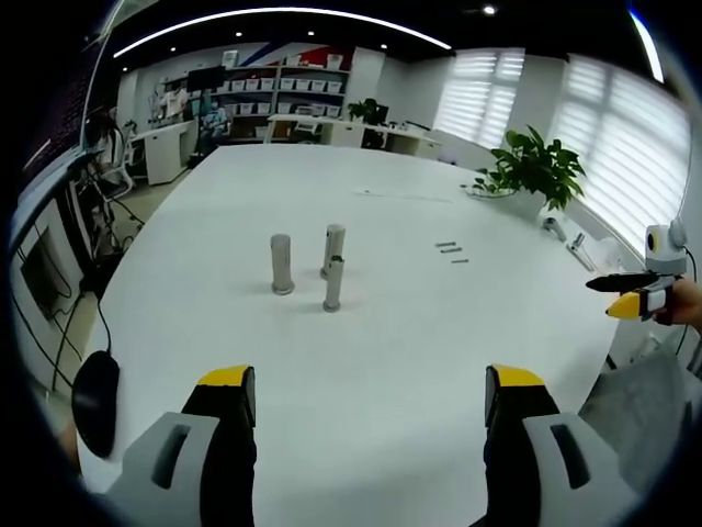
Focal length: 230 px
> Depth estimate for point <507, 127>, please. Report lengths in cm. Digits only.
221.0
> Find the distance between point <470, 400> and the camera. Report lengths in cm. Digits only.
18.1
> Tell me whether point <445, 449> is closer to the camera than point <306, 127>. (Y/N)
Y.
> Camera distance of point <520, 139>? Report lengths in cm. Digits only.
64.7
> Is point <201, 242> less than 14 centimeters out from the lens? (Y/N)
N.
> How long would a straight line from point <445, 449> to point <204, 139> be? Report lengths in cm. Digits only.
412.5
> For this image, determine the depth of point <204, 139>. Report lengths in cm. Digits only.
254.6
